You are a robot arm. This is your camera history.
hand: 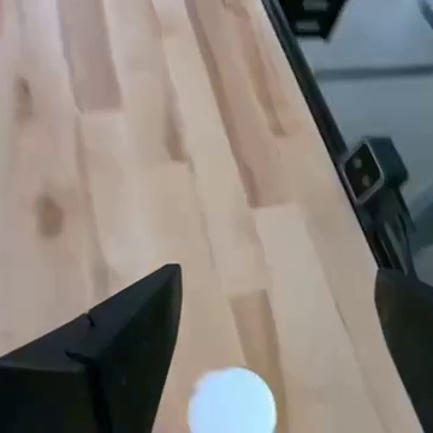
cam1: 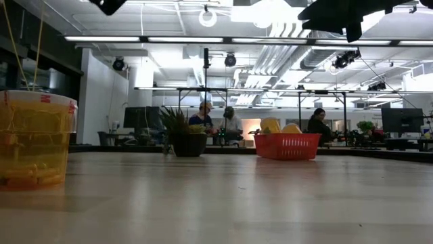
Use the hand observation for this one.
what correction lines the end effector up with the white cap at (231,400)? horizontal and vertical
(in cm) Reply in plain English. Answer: Centering the claw on the white cap at (231,400) means moving it 2.0 cm left and 10.5 cm down.
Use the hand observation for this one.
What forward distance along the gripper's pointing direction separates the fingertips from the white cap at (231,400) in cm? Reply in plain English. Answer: Depth-wise, along the approach, the white cap at (231,400) lies in front of the fingers by 6.4 cm.
